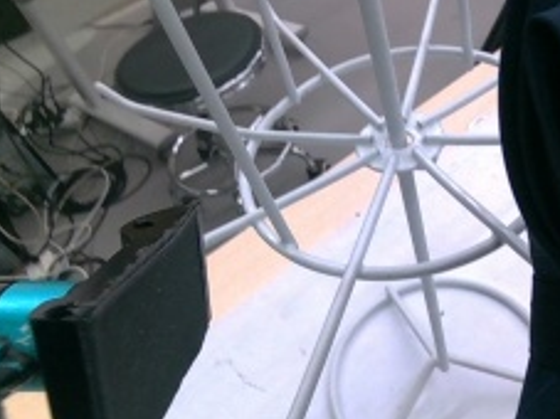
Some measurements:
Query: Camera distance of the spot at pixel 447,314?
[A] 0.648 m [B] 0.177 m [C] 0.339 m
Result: C
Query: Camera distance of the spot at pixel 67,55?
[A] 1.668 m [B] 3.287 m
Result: A
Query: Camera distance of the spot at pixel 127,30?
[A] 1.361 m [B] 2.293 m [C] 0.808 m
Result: B
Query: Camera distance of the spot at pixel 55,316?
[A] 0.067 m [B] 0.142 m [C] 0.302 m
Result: A
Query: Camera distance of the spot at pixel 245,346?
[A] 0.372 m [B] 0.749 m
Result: A
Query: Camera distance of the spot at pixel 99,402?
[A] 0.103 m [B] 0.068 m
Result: B
